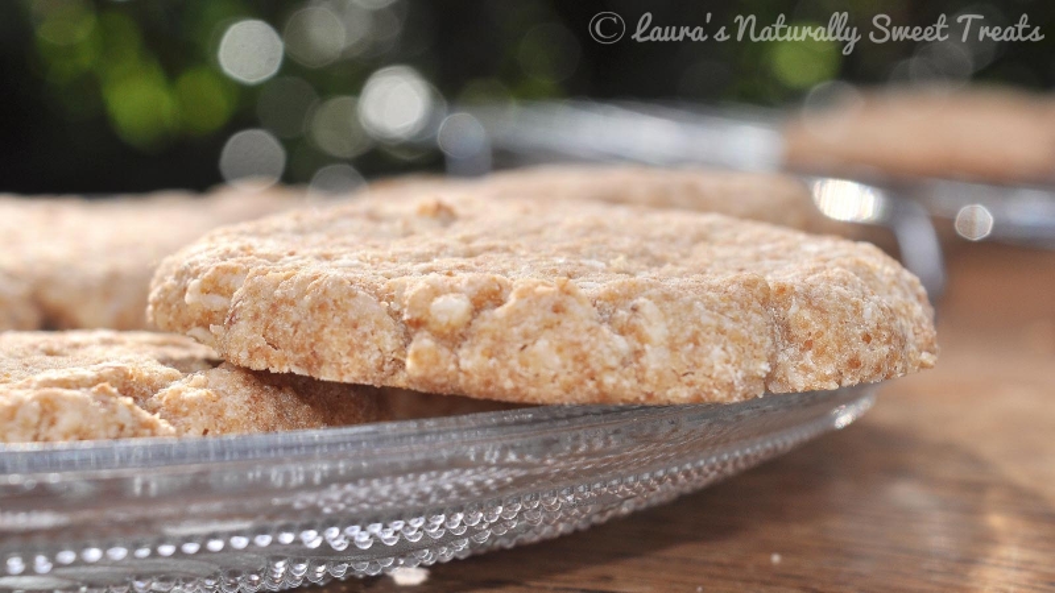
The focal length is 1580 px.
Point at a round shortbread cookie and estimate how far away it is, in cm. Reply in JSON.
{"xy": [546, 301], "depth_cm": 13.6}
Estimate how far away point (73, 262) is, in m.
0.17
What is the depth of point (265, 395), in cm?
14.2
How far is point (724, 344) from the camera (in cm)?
13.7
